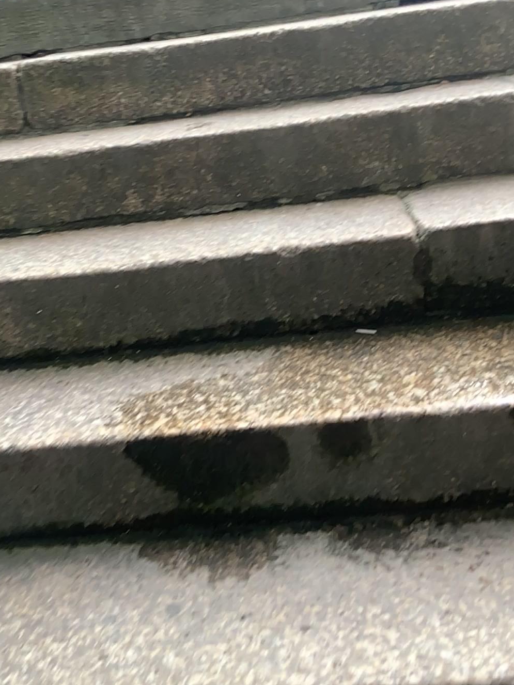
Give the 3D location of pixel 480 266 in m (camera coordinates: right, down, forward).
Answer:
(0.39, -0.13, 1.44)

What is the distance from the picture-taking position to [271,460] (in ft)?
4.05

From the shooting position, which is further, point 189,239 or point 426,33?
point 426,33

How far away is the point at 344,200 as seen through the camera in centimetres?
165

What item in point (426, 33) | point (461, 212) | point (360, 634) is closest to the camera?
point (360, 634)

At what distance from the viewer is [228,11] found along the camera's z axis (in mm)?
2137

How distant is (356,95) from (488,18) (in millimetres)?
344

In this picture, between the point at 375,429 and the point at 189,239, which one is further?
the point at 189,239

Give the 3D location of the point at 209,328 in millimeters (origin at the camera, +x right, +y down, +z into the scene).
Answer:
(-89, -27, 1519)

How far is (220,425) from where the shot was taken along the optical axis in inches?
48.1

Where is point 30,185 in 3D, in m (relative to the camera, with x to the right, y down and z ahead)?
(-0.48, -0.34, 1.73)

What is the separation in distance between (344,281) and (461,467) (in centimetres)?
41

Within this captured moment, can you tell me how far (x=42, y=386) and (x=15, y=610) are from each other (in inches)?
16.3

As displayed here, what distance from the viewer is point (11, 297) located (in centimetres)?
150

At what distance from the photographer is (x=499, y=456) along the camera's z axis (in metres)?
1.21

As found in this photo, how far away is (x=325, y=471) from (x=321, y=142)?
0.75m

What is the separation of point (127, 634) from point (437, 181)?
1.07 m

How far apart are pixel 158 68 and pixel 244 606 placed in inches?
51.7

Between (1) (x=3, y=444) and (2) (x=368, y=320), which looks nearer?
(1) (x=3, y=444)

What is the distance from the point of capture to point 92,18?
2.16 metres

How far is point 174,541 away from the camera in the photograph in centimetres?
126

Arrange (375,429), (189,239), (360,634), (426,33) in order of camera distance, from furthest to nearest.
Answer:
(426,33)
(189,239)
(375,429)
(360,634)

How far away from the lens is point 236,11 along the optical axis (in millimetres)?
2134
